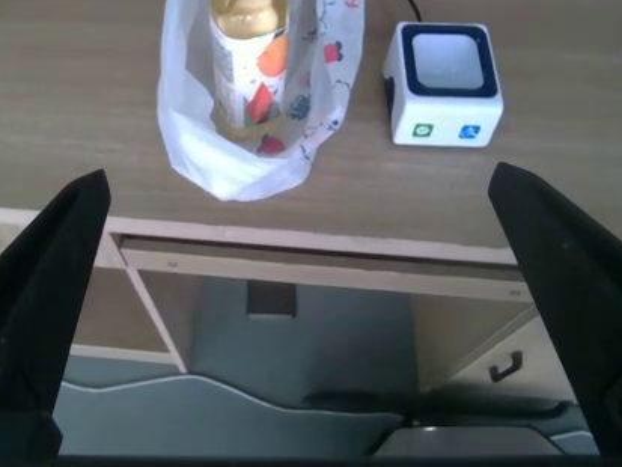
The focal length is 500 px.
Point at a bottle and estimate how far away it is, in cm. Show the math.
Pixel: (249, 0)
Edges: (213, 40), (288, 40)
Apparent size = 288 - 213 = 75 px
Real size: about 6.3 cm
Distance from the camera = focal length * real size / apparent size = 500 * 6.3 / 75 = 42.0 cm
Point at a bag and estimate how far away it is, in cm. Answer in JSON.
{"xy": [243, 172], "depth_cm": 40.3}
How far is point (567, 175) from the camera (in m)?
0.487
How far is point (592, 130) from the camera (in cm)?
52.0
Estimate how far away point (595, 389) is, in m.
0.090
